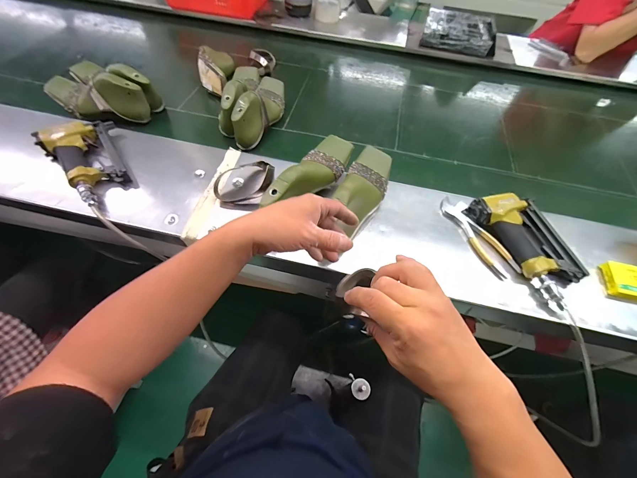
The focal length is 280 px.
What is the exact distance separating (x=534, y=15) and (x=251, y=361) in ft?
7.606

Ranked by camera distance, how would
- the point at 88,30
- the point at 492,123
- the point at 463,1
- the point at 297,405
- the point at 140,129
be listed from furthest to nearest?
the point at 463,1
the point at 88,30
the point at 492,123
the point at 140,129
the point at 297,405

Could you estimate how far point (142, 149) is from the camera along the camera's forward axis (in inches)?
25.29

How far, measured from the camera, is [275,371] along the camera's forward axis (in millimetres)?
587

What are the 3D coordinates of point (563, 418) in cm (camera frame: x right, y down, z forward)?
(59.9, 43.7, 67.7)

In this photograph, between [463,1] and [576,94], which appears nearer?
[576,94]

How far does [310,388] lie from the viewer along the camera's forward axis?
3.426 feet

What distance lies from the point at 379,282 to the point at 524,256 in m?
0.395

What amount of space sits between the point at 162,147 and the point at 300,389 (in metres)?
0.921

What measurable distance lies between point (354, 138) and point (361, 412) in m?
0.651

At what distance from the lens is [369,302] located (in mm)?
251

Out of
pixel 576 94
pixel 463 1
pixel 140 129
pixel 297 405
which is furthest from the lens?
pixel 463 1

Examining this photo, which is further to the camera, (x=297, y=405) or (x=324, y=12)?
(x=324, y=12)

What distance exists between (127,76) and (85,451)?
0.753 metres

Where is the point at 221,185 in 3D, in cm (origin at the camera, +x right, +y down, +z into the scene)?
(-20.4, -11.3, 58.3)

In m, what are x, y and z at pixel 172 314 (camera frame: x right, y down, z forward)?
(-0.160, 0.083, 0.305)

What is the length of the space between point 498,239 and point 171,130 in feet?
2.916

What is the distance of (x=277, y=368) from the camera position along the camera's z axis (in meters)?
0.593

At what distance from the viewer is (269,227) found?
298mm

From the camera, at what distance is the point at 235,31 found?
1101mm

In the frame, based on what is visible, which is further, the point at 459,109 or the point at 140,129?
the point at 459,109

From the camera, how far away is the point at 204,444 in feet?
1.536

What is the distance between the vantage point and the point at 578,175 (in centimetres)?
113.3
